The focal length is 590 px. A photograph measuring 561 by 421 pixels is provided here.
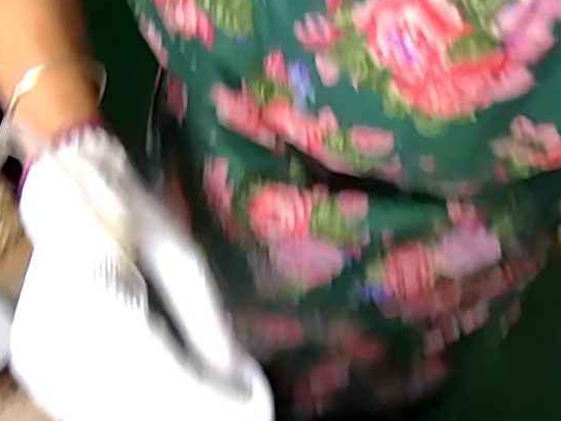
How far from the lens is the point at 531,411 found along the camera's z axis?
5.235 feet

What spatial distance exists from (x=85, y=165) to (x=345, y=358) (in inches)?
13.07

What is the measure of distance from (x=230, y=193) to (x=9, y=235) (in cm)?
37.5

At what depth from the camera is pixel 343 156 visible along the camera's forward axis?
263 mm

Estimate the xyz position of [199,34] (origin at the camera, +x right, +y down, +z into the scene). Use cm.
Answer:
(-3.4, -7.4, 23.6)

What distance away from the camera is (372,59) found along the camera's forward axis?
205 mm

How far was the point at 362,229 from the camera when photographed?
1.134 feet

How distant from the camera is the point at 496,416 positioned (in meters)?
1.59

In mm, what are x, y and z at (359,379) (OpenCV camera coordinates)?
(64, 141, 536)

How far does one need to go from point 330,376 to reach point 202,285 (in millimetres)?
305

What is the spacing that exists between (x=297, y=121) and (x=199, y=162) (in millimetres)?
136

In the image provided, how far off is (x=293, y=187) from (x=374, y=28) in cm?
16.0

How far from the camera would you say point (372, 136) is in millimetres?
243

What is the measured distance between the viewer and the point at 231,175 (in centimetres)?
34.3

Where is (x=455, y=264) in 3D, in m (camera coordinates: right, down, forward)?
(0.109, 0.031, 0.395)

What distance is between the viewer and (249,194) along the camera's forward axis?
345 mm

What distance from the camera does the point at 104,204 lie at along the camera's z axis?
0.26 m
